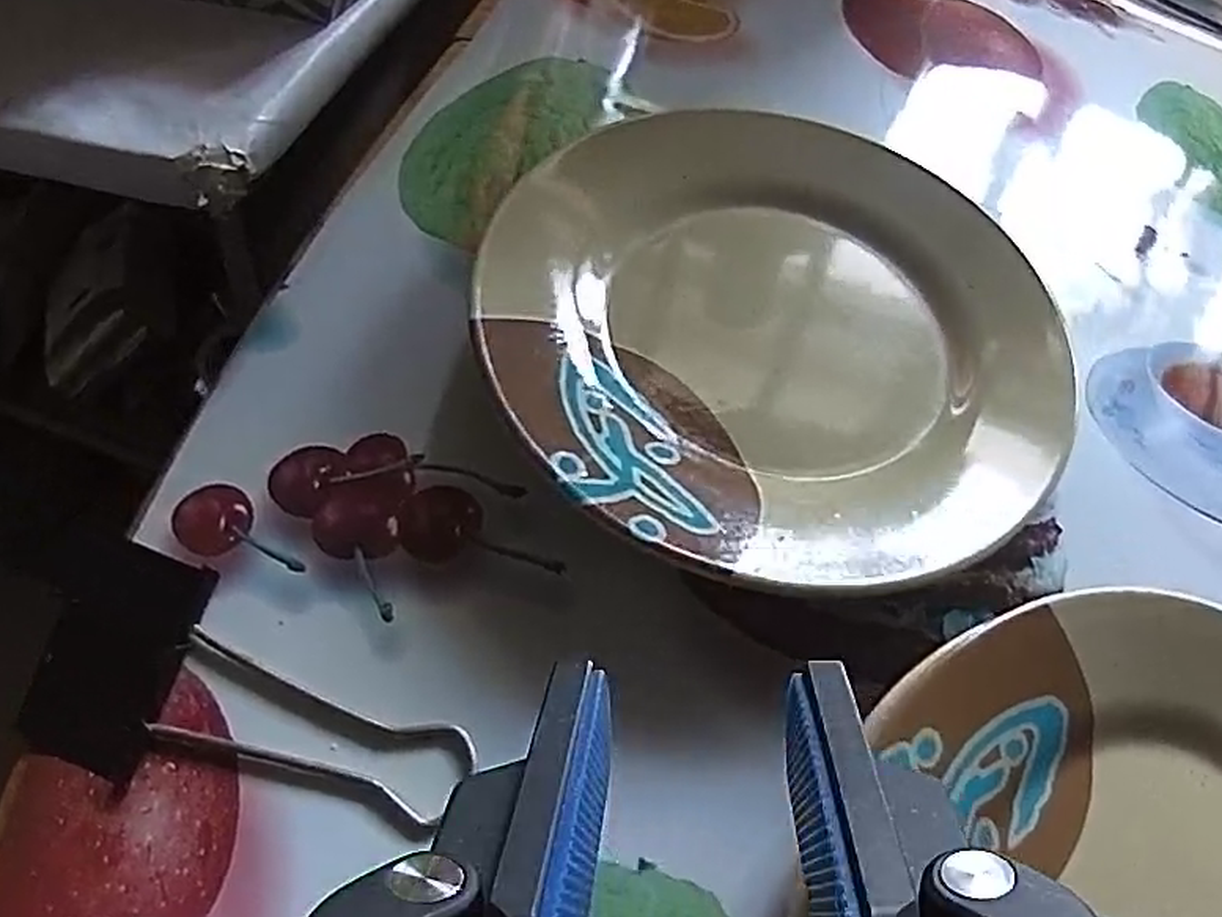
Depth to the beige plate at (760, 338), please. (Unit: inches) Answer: 9.2 in
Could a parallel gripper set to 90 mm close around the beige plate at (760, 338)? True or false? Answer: false
